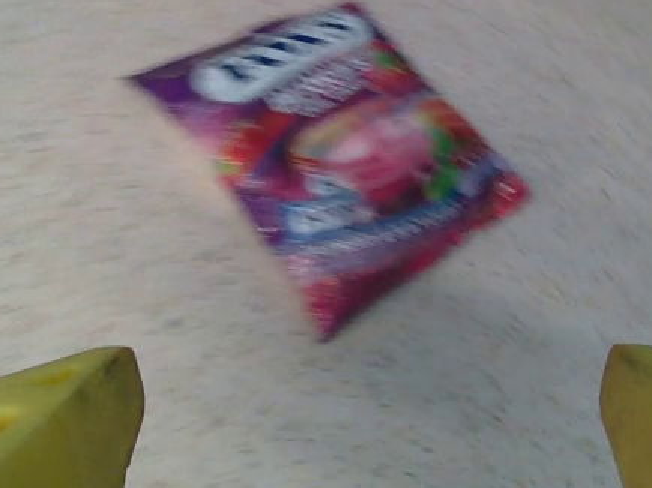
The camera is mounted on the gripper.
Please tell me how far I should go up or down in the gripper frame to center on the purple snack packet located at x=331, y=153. down 4.3cm
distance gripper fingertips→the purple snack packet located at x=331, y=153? 17.6cm
